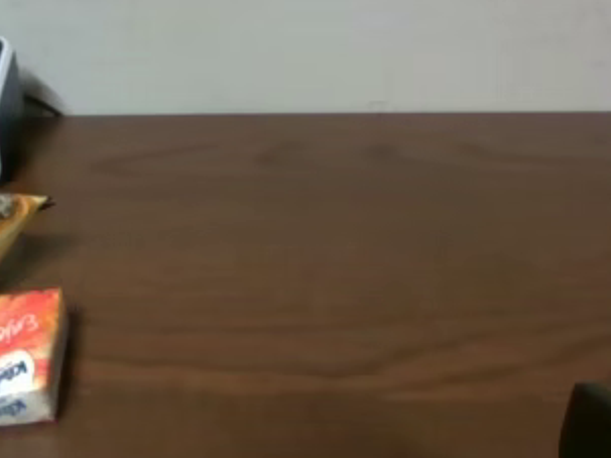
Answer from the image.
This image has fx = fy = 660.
depth at the spot at pixel (226,446) - 0.291 m
the spot at pixel (517,444) depth (from camera) - 0.302 m
the spot at pixel (245,265) or the spot at pixel (277,206) farther away - The spot at pixel (277,206)
the spot at pixel (97,368) depth - 0.326 m
the spot at pixel (565,156) depth beyond the spot at pixel (115,202) - 0.082 m
